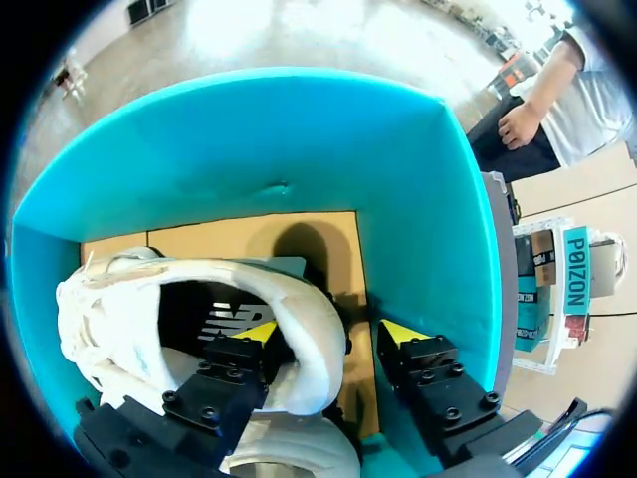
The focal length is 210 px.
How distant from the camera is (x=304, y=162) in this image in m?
0.110

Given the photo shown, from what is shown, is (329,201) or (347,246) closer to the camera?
(329,201)

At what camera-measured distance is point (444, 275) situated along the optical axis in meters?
0.093

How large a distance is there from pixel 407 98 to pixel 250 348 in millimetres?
120

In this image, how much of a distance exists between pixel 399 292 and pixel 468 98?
9.045 ft

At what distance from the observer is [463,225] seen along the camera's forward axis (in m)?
0.078

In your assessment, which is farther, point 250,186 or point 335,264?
point 335,264

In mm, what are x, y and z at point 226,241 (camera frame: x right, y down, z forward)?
(-93, -3, 168)

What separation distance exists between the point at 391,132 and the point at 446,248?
0.205 feet

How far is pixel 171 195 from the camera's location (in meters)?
0.106

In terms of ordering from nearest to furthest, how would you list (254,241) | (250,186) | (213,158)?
(213,158) < (250,186) < (254,241)

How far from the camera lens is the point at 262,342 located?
0.256 feet

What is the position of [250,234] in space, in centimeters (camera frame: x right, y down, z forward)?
(-7.2, -0.9, 17.4)

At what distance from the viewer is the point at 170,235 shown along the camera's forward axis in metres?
0.154

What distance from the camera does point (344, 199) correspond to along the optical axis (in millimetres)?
170

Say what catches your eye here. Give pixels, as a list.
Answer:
- white shoe (150, 289)

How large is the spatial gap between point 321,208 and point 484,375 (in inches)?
6.68

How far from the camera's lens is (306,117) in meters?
0.075
